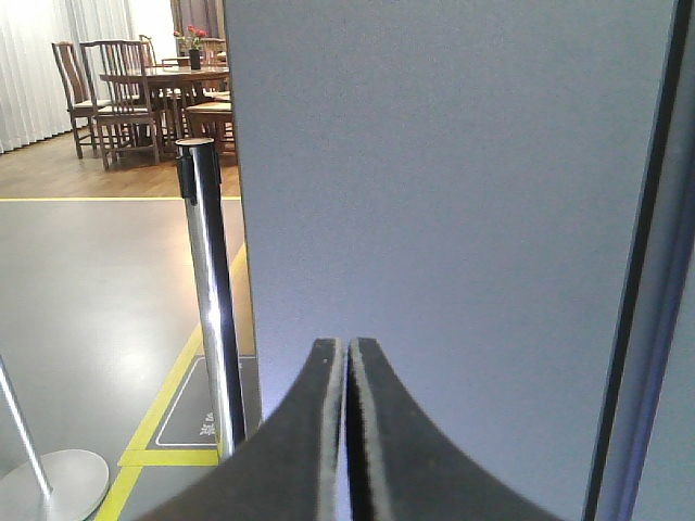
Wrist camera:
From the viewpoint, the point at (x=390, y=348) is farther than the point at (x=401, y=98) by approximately 0.089 metres.
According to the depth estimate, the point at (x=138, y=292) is 2.313 metres from the camera.
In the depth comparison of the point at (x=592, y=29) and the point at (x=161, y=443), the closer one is the point at (x=592, y=29).
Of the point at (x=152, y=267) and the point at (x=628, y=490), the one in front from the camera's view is the point at (x=628, y=490).
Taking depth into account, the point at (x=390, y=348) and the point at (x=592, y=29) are 0.343 metres apart.
